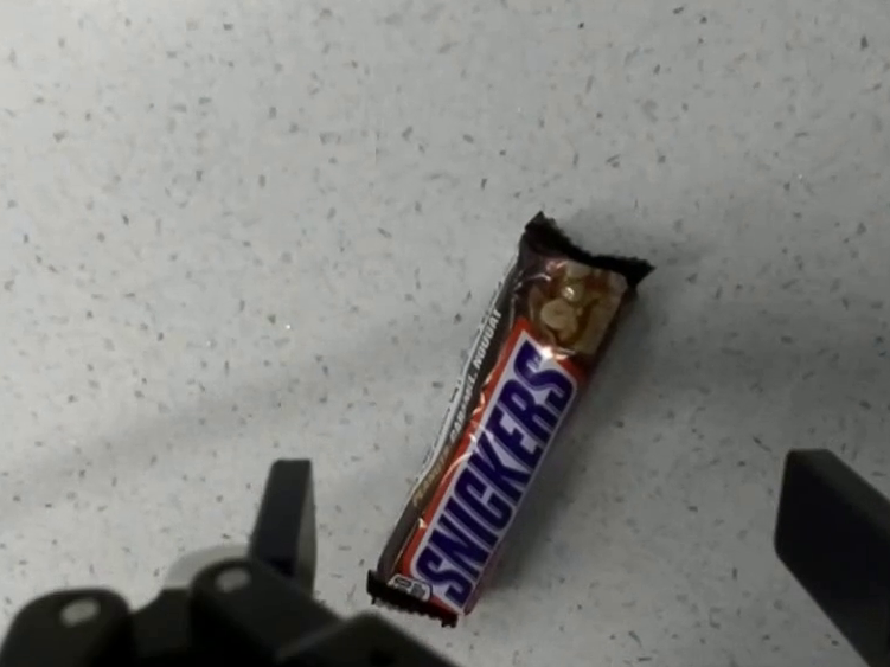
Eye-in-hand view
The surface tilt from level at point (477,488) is 5°.
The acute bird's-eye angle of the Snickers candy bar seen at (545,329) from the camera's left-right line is 66°.
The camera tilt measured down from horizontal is 76°.
